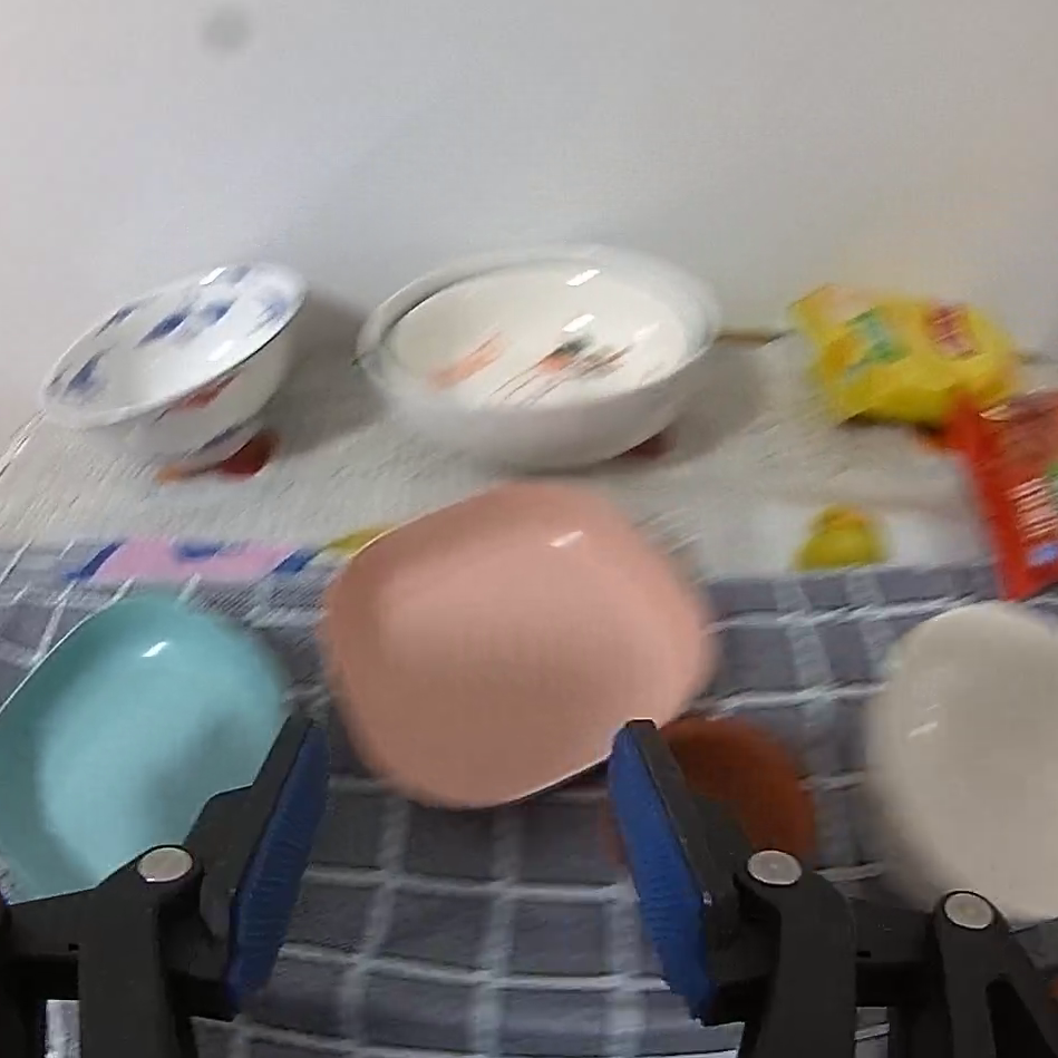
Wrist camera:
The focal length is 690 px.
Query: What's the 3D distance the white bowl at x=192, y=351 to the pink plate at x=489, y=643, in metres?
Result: 0.338 metres
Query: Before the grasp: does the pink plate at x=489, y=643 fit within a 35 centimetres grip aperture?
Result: yes
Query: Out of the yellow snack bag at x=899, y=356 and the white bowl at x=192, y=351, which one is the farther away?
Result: the white bowl
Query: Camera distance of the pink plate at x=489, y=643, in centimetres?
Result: 29.4 centimetres
